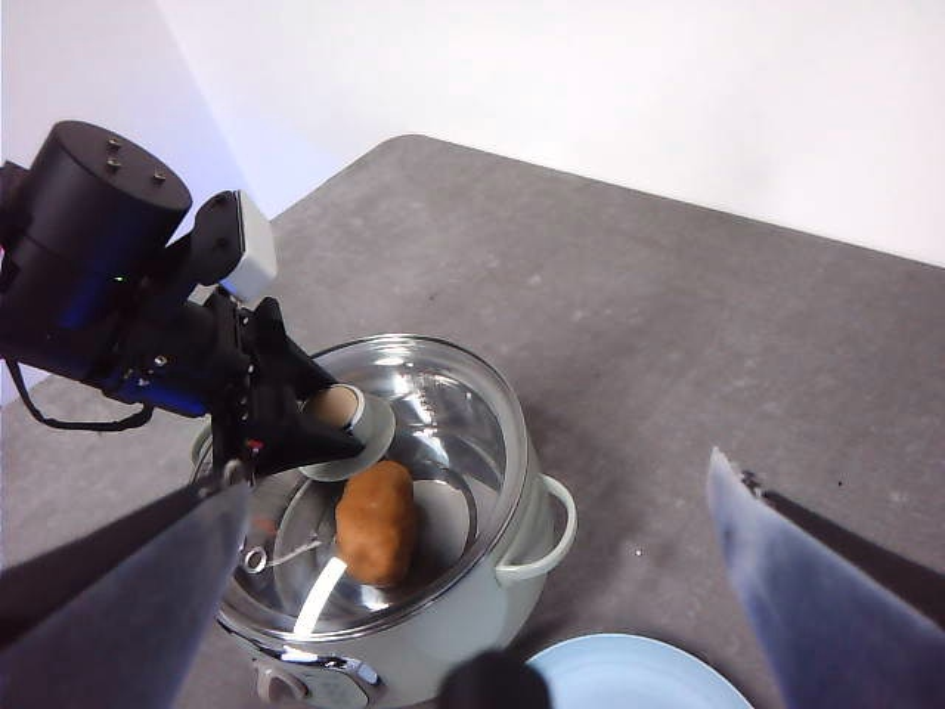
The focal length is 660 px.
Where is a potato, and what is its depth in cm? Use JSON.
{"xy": [377, 520], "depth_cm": 46.0}
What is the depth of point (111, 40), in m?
1.231
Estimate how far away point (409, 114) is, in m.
1.065
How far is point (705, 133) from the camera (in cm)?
74.5
